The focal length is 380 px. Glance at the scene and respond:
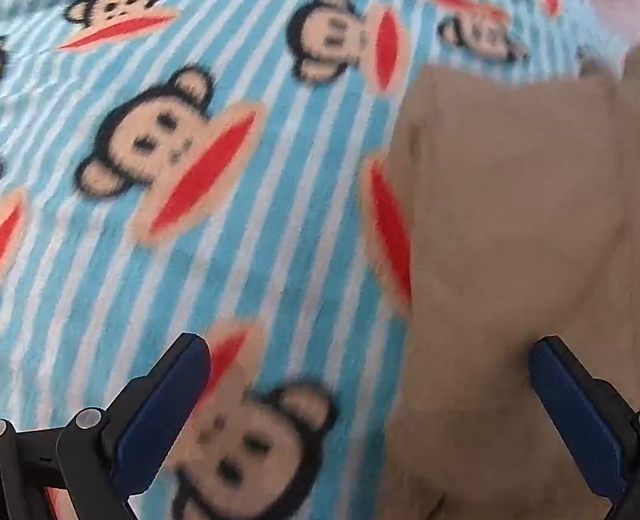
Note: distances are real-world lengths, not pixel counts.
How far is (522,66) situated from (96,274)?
0.271 m

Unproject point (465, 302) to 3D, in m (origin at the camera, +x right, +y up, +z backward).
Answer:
(0.046, -0.014, -0.116)

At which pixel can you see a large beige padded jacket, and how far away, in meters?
[569, 236], 0.123 meters

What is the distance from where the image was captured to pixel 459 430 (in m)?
0.107

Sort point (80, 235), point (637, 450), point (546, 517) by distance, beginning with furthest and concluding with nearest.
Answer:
point (80, 235) → point (546, 517) → point (637, 450)

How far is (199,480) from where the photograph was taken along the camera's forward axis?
0.374 ft

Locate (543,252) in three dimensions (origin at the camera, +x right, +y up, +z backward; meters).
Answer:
(0.079, 0.001, -0.120)

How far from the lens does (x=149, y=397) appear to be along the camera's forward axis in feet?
0.266

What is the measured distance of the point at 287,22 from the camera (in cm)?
17.9

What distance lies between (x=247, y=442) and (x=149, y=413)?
0.054 metres

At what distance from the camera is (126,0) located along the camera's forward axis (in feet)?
0.552

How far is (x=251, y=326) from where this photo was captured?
13.6cm

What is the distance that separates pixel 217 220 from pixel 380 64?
0.393ft

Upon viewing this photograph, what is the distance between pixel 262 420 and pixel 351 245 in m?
0.076

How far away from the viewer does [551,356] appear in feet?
0.311

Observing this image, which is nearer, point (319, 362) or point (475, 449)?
point (475, 449)

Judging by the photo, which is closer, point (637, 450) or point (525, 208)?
point (637, 450)

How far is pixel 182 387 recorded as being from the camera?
0.098m

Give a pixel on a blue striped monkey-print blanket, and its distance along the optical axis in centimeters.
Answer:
[114,99], 14.8 centimeters
